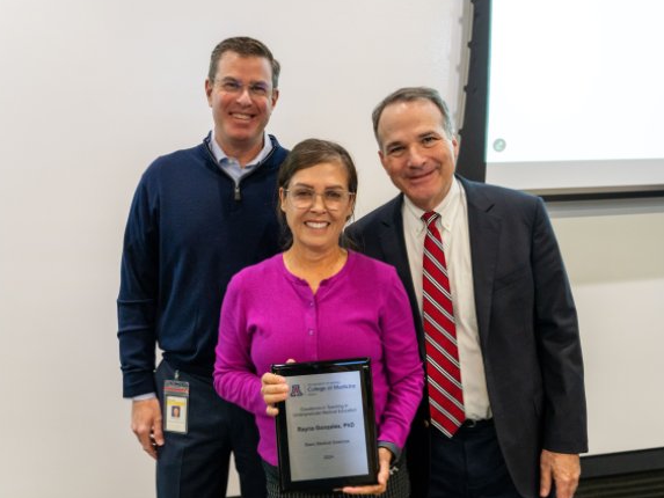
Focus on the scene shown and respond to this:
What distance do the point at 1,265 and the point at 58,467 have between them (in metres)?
0.89

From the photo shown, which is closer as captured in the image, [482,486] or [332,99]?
[482,486]

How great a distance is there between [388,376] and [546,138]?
57.6 inches

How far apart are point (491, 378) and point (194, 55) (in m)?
1.65

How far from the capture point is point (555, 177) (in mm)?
2243

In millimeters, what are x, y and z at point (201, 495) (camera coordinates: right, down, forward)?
(-375, 707, 1513)

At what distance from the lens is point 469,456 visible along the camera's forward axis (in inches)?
52.8

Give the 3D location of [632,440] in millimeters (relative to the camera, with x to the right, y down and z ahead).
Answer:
(1519, 970, 2570)

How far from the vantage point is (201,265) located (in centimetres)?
146

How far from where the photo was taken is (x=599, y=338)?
8.15 ft

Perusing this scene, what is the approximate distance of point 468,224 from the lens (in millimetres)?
1371

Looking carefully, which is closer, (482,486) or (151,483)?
(482,486)

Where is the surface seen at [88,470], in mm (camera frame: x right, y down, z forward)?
(-1045, 956, 2290)

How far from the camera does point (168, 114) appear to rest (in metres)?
2.12

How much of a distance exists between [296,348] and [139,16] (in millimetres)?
1579

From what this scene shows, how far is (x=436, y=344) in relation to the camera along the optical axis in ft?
4.45

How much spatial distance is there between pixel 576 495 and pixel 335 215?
2.17 metres

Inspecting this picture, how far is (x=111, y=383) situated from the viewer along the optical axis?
88.3 inches

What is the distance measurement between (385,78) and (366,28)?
0.70 ft

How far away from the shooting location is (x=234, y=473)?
2355 mm

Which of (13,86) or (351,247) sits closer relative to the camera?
(351,247)
